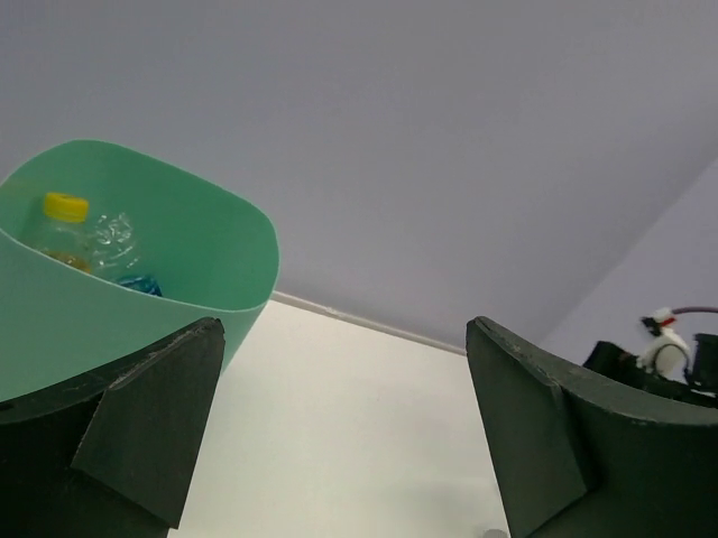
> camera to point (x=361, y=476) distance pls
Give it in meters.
0.589
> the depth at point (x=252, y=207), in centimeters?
46.9
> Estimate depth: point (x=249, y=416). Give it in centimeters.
57.4
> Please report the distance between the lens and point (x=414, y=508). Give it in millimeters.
593
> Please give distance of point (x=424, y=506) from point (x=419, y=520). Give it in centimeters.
2.8
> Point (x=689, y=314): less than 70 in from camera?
Yes
